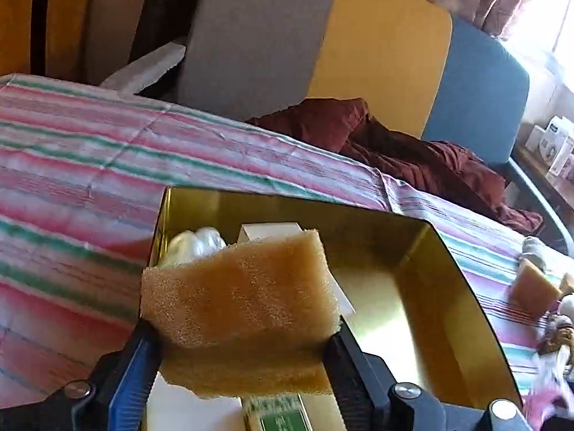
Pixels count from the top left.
Prompt: Not the length, the width: how wide is the tan sponge (metres)? Round it.
Response: 0.05 m

Prompt: What's farther from the viewpoint: the gold tray or the tan sponge?
Response: the gold tray

Prompt: Estimate the real-world distance between the tan sponge at 247,317 and the gold tray at 420,317. I need it in metres. Round it.
Response: 0.27 m

